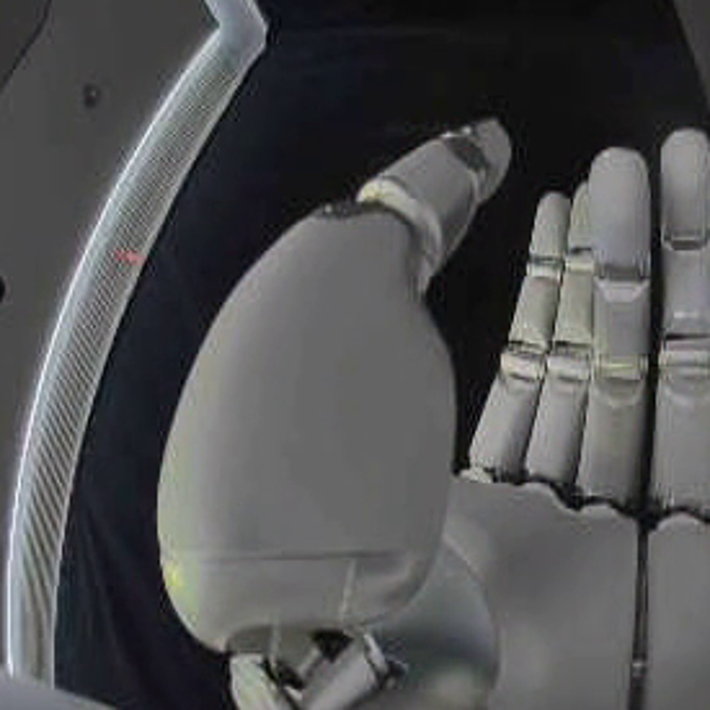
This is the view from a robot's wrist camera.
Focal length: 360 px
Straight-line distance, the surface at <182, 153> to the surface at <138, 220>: 25.9 cm.
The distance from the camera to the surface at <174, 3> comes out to 109.5 cm.
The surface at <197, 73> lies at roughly 120.7 cm from the camera.
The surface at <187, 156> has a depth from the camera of 120.6 cm.
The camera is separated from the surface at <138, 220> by 113.7 cm.
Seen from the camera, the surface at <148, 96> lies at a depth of 114.7 cm.
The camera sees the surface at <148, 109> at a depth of 115.9 cm.
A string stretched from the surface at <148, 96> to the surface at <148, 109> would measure 4.2 cm.
